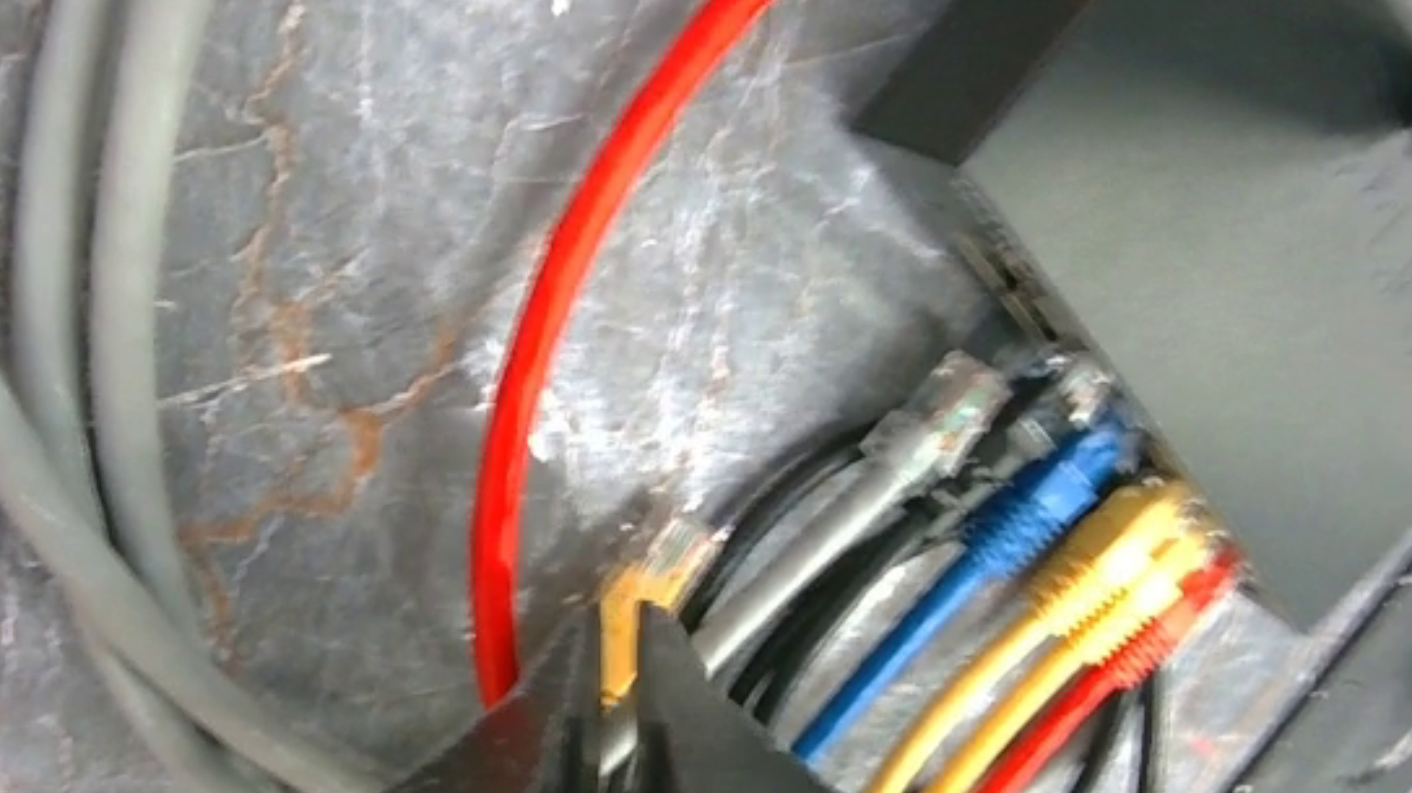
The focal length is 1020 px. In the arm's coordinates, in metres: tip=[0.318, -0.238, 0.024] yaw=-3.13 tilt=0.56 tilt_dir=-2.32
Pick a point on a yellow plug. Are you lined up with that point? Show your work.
Yellow plug: pixel (1106, 557)
Going straight down, the gripper lands at: (599, 605)
Error right in the picture ≈ 0.101 m
Error up in the picture ≈ -0.013 m, ignoring height (the point only appears above the landing spot because of the viewpoint)
Picture right, in the arm's axes = (cos(yaw), sin(yaw)) = (cos(-3.13), sin(-3.13)) = (-1.000, -0.012)
Picture up, in the arm's axes = (-sin(yaw), cos(yaw)) = (0.012, -1.000)
Move = error right * picture right + error up * picture up = 0.101 * (-1.000, -0.012) + (-0.013) * (0.012, -1.000) = (-0.101, 0.012) m
Target = tip + move = (0.318, -0.238) + (-0.101, 0.012) = (0.217, -0.226) m
Distance to move = sqrt((-0.101)^2 + 0.012^2) = 0.102 m
Lined up (within 0.02 m)? 0.102 >= 0.02, so no
